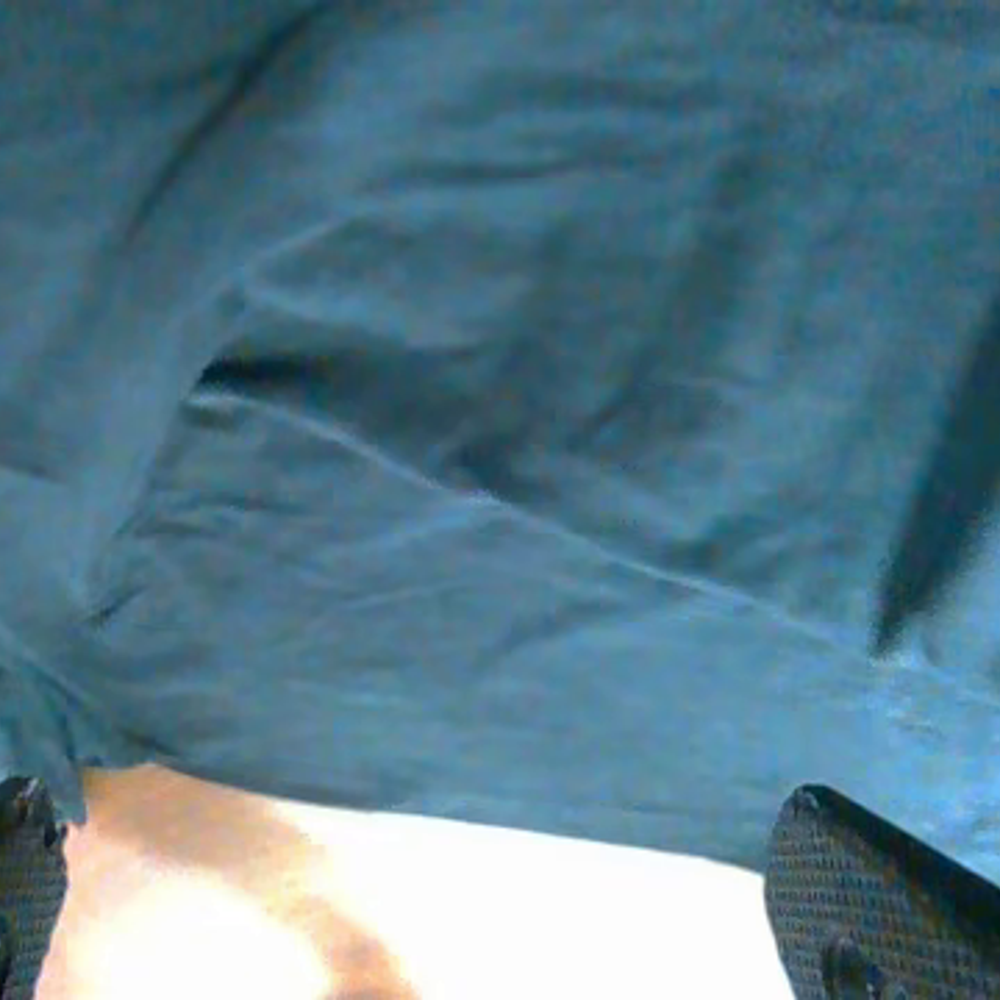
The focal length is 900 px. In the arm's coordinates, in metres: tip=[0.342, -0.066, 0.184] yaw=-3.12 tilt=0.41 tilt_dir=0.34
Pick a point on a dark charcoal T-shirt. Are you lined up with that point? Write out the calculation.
Dark charcoal T-shirt: pixel (568, 418)
Going straight down, the gripper lands at: (689, 282)
Error right in the image ≈ -0.030 m
Error up in the image ≈ -0.047 m
Image right, in the arm's axes = (cos(yaw), sin(yaw)) = (cos(-3.12), sin(-3.12)) = (-1.000, -0.022)
Image up, in the arm's axes = (-sin(yaw), cos(yaw)) = (0.022, -1.000)
Move = error right × image right + error up × image up = -0.030 × (-1.000, -0.022) + (-0.047) × (0.022, -1.000) = (0.029, 0.048) m
New position = tip + move = (0.342, -0.066) + (0.029, 0.048) = (0.371, -0.018) m
Distance to move = √(0.029² + 0.048²) = 0.056 m
Lined up (within 0.02 m)? 0.056 ≥ 0.02, so no
